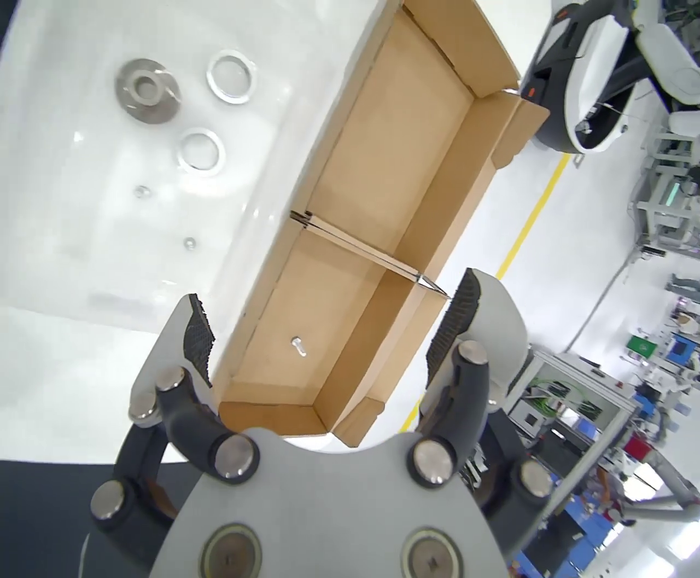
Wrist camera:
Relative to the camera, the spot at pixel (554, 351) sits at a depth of 291.8 cm.
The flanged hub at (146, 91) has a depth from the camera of 23.1 cm.
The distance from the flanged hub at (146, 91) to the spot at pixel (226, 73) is 7.9 cm.
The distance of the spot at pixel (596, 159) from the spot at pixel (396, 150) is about 258.3 cm.
